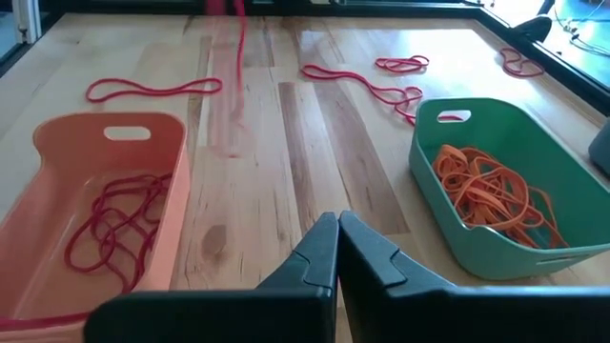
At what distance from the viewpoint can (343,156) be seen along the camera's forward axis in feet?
0.993

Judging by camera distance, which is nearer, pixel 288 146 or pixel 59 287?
pixel 59 287

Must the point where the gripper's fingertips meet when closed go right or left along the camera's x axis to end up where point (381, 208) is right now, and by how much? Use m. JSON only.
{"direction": "right", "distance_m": 0.049}

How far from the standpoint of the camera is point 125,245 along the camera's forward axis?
0.714ft

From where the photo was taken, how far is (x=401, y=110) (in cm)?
36.5

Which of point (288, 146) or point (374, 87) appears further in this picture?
point (374, 87)

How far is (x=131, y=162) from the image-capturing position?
25.5 cm

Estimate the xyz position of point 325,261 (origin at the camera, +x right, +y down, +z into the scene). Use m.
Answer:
(0.003, 0.020, 0.069)

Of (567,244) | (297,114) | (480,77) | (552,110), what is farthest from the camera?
(480,77)

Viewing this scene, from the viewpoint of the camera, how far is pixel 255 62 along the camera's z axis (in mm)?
419

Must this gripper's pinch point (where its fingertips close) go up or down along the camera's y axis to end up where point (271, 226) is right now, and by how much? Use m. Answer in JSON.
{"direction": "down", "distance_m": 0.024}

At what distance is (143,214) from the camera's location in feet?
0.766

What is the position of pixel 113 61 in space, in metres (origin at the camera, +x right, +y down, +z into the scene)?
(-0.253, -0.142, 0.394)

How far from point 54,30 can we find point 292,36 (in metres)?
0.340

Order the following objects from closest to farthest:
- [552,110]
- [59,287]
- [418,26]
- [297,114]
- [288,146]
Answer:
[59,287] → [288,146] → [297,114] → [552,110] → [418,26]

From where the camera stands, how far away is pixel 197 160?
0.935ft

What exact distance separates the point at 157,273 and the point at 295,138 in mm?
188

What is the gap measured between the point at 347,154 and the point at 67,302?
240 mm

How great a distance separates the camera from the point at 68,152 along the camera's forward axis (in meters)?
0.230

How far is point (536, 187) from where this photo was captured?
0.849ft

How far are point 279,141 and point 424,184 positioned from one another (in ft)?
0.467

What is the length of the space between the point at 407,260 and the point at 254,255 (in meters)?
0.172

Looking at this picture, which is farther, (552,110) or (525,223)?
(552,110)

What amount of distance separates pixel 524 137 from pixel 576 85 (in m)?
0.249

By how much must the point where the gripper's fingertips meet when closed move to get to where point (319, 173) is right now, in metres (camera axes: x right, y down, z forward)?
(-0.002, -0.017, 0.176)

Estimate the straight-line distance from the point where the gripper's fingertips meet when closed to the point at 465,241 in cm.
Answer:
14.0

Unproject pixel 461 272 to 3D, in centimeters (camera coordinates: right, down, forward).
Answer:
(11.1, 7.4, 22.6)
